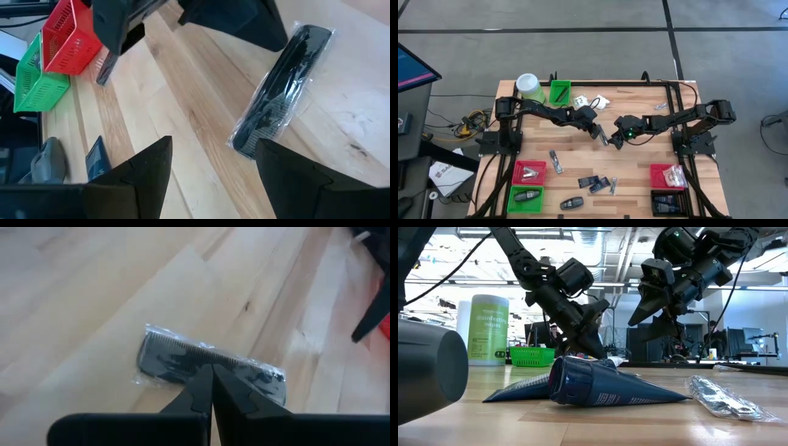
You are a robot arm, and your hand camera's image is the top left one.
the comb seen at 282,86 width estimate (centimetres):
3.4
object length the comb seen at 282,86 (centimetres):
12.8
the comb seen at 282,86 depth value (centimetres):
17.3
